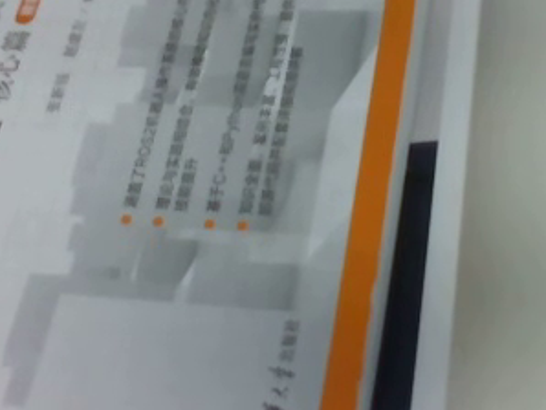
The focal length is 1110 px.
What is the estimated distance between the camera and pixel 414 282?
0.879 feet

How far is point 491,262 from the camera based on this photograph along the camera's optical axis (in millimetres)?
343

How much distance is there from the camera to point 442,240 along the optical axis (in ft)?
0.900

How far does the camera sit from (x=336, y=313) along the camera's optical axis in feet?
0.832

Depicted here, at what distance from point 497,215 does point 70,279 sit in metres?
0.145

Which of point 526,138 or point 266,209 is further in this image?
point 526,138

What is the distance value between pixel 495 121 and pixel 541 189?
31mm

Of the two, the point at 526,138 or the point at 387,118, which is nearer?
the point at 387,118

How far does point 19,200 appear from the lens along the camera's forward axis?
0.945 feet

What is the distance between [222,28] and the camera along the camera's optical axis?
30.4cm

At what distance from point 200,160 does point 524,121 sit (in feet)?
0.437

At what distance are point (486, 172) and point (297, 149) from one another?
103 millimetres

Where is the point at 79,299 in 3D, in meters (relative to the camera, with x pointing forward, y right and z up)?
(0.269, -0.046, -0.023)

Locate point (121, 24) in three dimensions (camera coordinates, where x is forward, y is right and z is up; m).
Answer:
(0.312, -0.041, 0.050)

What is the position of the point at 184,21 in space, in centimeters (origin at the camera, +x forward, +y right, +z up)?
(30.9, -2.4, 5.0)

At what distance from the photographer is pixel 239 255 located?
267 mm

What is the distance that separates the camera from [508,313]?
0.333 m

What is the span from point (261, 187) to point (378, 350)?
0.051 metres

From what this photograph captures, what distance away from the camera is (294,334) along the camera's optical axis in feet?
0.830

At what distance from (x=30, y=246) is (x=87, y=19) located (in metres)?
0.072
